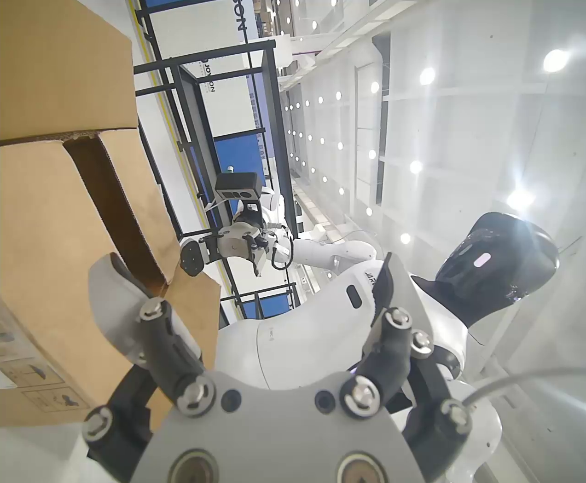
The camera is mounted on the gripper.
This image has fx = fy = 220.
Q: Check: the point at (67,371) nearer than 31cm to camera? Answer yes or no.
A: yes
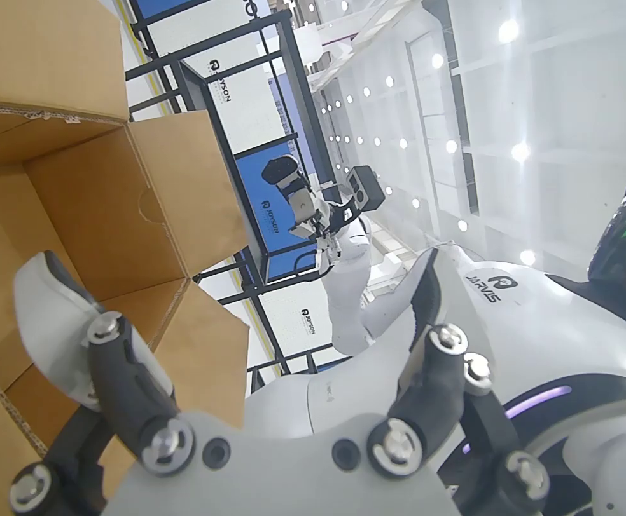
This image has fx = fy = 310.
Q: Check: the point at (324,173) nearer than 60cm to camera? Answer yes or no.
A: no
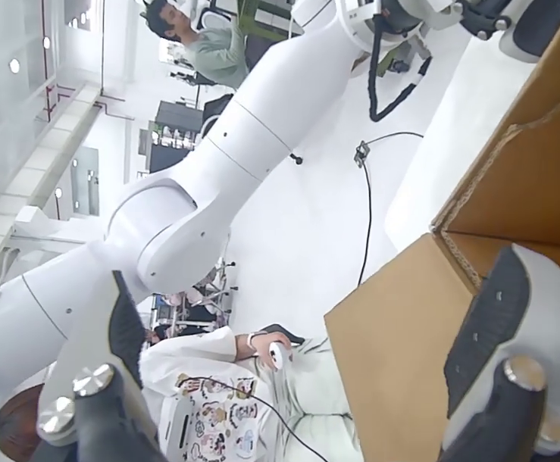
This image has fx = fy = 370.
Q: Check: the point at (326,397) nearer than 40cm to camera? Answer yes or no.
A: no
